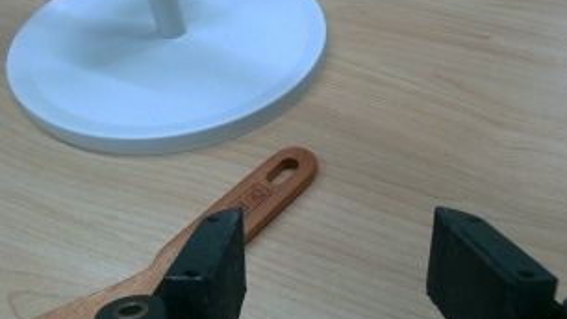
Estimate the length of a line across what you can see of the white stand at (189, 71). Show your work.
Actual span ≈ 19.1 cm
Endpoints: (8, 71), (317, 71)
Span in pixels = 317 − 8 = 309 px
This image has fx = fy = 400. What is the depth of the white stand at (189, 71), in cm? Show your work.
Distance = focal length × actual span ÷ span in pixels = 400 × 19.1 ÷ 309 = 24.7 cm
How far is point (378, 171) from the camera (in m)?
0.21
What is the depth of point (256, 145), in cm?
22.3
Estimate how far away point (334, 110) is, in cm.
23.9
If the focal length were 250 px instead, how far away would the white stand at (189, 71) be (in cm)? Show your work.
Distance = focal length × actual span ÷ span in pixels = 250 × 19.1 ÷ 309 = 15.5 cm
